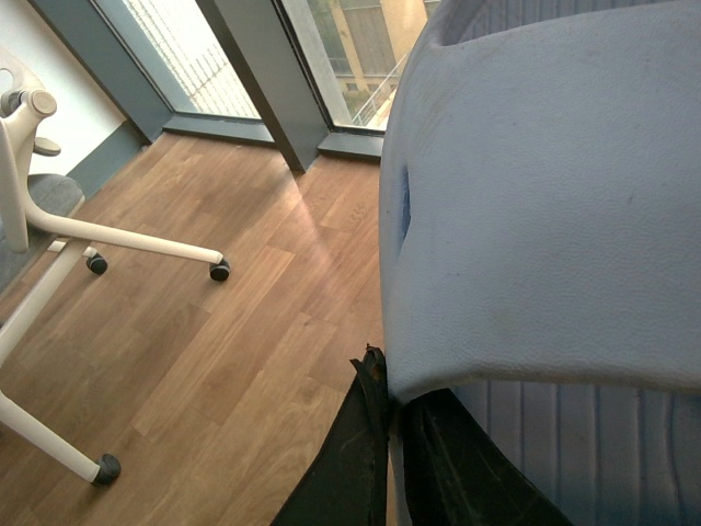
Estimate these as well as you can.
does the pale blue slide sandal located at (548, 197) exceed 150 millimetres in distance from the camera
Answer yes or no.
no
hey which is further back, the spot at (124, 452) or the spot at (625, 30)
the spot at (124, 452)
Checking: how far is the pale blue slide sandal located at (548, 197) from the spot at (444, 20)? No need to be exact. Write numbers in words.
eighty-nine millimetres
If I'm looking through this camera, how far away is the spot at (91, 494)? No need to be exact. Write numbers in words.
eight hundred sixty-five millimetres
